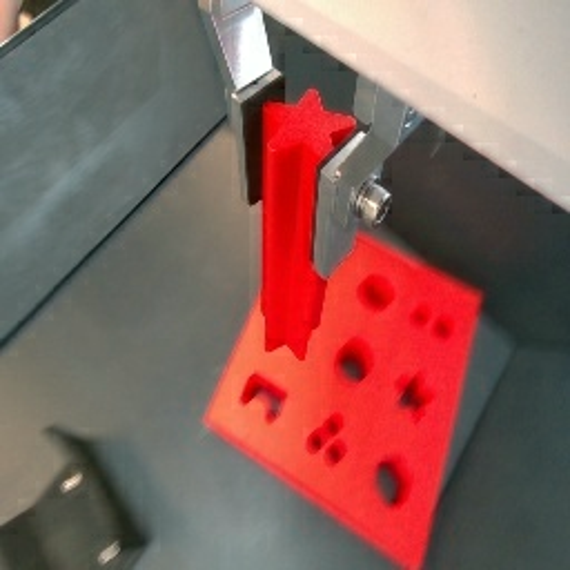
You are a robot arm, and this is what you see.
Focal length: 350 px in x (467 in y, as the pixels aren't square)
Depth to pixel [286, 537], please.
A) 8.0 cm
B) 17.1 cm
C) 36.7 cm
D) 3.7 cm
Answer: C)
Depth to pixel [112, 477], please.
A) 79.7 cm
B) 39.6 cm
C) 160.4 cm
D) 19.7 cm
Answer: B)
Depth to pixel [286, 254], please.
A) 14.6 cm
B) 28.8 cm
Answer: A)
Depth to pixel [475, 250], please.
A) 10.3 cm
B) 20.5 cm
C) 40.9 cm
Answer: C)
Depth to pixel [223, 34], please.
A) 54.6 cm
B) 25.4 cm
C) 11.8 cm
Answer: C)
Depth to pixel [43, 437], please.
A) 41.6 cm
B) 108.2 cm
C) 67.1 cm
Answer: A)
What distance separates pixel [61, 286] from the camera?
A) 68.4 cm
B) 96.3 cm
C) 48.6 cm
Answer: C)
Using depth, how far is pixel [61, 286] from pixel [286, 254]?
A) 46.0 cm
B) 84.3 cm
Answer: A)
